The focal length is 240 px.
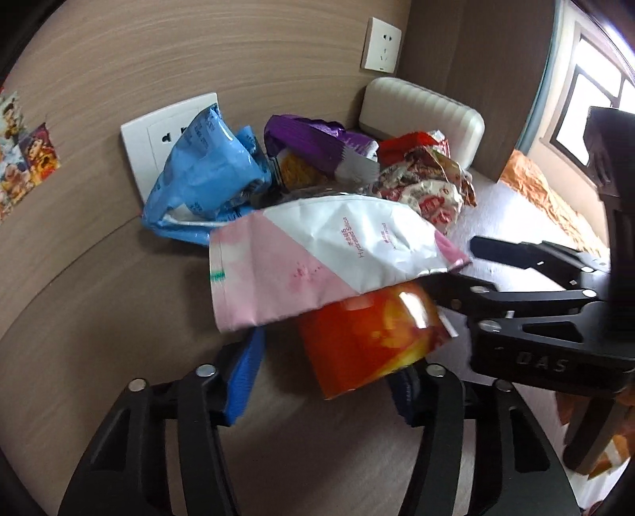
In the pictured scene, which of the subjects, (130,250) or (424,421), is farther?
(130,250)

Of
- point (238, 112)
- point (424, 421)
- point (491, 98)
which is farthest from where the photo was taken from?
point (491, 98)

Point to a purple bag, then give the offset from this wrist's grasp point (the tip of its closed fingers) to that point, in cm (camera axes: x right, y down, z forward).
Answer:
[317, 139], offset (0.0, -10.3, -1.3)

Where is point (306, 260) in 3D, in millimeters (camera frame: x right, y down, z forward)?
(-4, -3, 93)

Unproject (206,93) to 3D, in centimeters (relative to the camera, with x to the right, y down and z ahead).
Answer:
(-9.1, -14.4, 14.9)

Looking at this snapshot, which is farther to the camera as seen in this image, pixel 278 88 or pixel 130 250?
pixel 278 88

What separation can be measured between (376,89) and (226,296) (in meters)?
0.325

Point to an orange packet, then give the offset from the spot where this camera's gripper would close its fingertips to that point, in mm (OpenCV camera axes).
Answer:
(368,337), offset (19, -9, -43)

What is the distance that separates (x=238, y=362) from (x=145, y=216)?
0.369 ft

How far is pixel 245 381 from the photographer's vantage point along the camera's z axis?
0.272ft

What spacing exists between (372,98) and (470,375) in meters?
0.337

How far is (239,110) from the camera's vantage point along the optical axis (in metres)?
0.186

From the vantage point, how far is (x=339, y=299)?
9.0 centimetres

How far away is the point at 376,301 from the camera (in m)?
0.092

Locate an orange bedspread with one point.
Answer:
(556, 206)

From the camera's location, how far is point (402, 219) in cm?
11.1

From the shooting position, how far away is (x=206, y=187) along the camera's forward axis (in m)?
0.119

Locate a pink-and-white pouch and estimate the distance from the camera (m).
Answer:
[329, 261], 0.093 m

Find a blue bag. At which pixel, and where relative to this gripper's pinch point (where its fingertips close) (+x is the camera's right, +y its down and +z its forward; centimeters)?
[206, 174], offset (-6.0, -8.5, -1.4)

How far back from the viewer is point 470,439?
0.297 ft

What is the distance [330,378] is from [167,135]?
19.8 cm

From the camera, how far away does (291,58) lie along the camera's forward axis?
177mm
